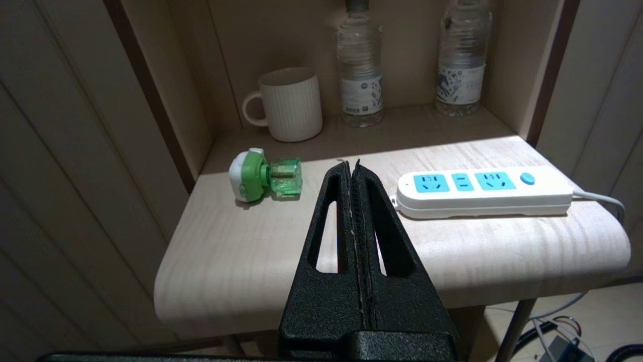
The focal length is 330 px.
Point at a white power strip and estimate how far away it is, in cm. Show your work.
Location: (485, 191)
Endpoints: (395, 195), (576, 189)
Size in pixels = √((576 - 395)² + (195 - 189)²) = 181 px
True size ≈ 17.9 cm
Distance from the camera = focal length × true size / size in pixels = 330 × 17.9 / 181 = 32.6 cm
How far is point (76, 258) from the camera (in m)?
0.727
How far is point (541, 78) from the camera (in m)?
0.394
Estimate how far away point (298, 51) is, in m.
0.497
